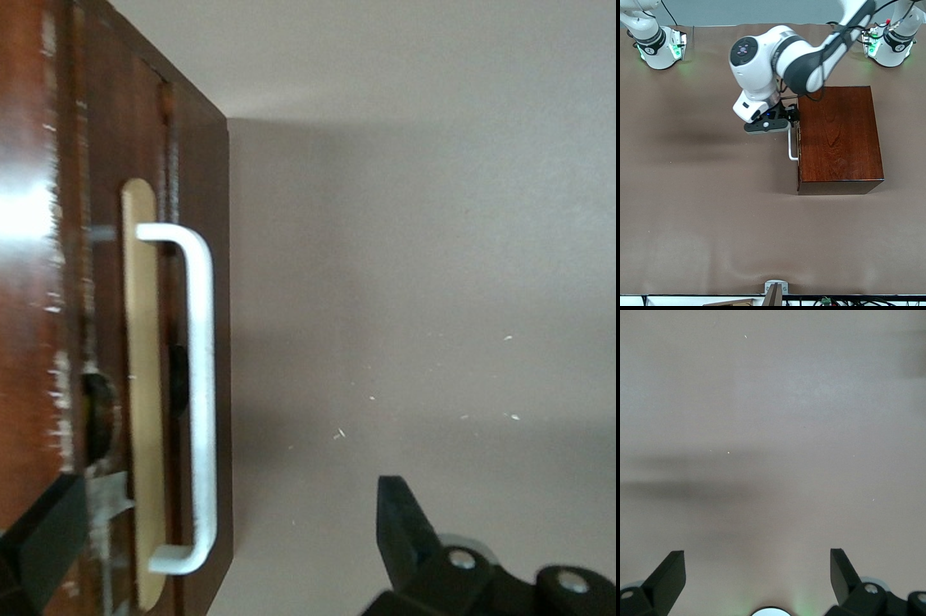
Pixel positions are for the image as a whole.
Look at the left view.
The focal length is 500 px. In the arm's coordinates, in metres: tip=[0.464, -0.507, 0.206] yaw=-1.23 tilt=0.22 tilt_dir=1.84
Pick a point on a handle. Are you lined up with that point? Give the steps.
Handle: pixel (201, 385)
Spot straight below the gripper: (311, 375)
Error right in the image ≈ -0.029 m
Error up in the image ≈ 0.026 m, after correcting for the viewing angle (in raw pixels, the point is below the landing spot)
Image right, in the arm's axes = (cos(yaw), sin(yaw)) = (cos(-1.23), sin(-1.23)) = (0.334, -0.942)
Image up, in the arm's axes = (-sin(yaw), cos(yaw)) = (0.942, 0.334)
Move = error right × image right + error up × image up = -0.029 × (0.334, -0.942) + 0.026 × (0.942, 0.334) = (0.015, 0.036) m
Goal = tip + move = (0.464, -0.507) + (0.015, 0.036) = (0.479, -0.471) m
Distance to move = √(0.015² + 0.036²) = 0.039 m
Lined up (within 0.02 m)? 0.039 ≥ 0.02, so no
